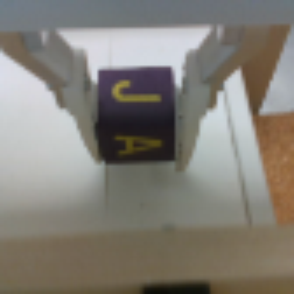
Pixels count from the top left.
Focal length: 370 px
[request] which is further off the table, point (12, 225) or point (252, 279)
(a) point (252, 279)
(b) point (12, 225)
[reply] a
